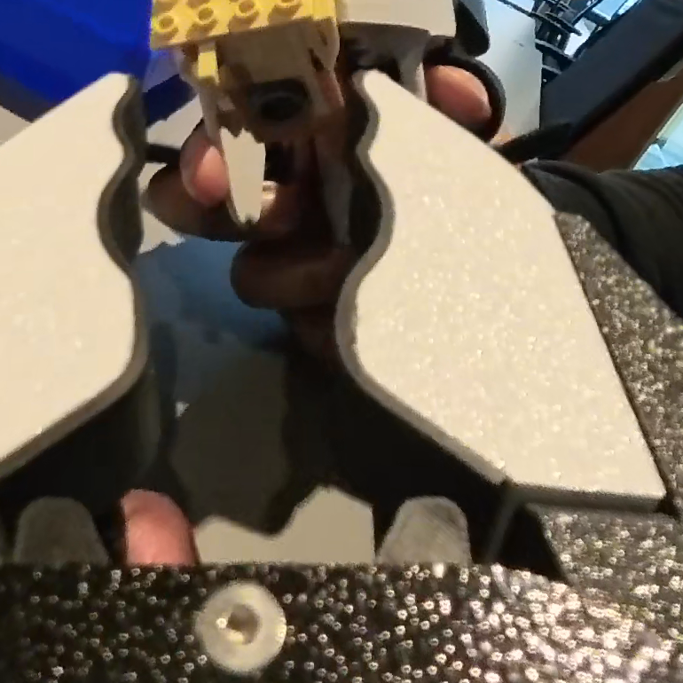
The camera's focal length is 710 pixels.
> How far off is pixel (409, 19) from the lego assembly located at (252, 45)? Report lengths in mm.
46 mm
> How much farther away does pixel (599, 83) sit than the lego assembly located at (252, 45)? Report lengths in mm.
846 mm
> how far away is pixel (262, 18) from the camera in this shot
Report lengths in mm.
118 mm
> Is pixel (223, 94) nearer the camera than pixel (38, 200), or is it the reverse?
pixel (38, 200)
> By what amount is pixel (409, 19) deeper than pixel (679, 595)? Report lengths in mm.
84 mm
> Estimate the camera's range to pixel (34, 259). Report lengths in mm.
81 mm
